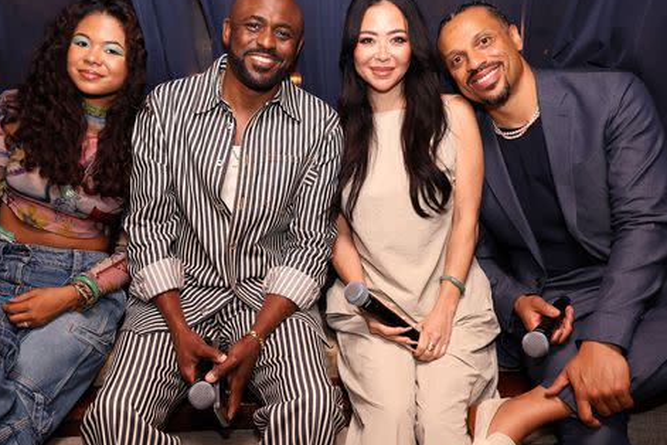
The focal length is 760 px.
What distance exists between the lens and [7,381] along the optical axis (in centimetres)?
170

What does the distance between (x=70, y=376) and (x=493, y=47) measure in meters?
1.33

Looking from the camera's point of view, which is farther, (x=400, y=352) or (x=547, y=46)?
(x=547, y=46)

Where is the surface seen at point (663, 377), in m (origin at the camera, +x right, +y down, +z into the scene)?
(0.75, 0.35, 1.74)

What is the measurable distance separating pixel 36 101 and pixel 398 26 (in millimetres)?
969

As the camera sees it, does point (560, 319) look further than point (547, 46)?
No

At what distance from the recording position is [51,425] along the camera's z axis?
1.75 metres

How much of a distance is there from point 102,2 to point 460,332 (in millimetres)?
1273

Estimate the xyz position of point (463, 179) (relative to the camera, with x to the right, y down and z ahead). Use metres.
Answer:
(0.34, -0.11, 1.97)

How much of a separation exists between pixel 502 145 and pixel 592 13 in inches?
19.1

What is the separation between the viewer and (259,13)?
1888 millimetres

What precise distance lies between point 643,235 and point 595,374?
0.38m

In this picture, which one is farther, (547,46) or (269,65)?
(547,46)

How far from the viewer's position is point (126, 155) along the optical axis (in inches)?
79.1

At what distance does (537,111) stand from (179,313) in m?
1.06

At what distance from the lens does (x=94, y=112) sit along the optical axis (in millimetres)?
2037

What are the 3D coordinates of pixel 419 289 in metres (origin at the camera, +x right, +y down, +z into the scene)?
(0.22, 0.17, 1.94)

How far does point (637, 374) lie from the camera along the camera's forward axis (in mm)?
1720

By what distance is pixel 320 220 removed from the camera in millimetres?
1945

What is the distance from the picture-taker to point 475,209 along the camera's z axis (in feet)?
6.48

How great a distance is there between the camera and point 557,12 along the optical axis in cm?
222
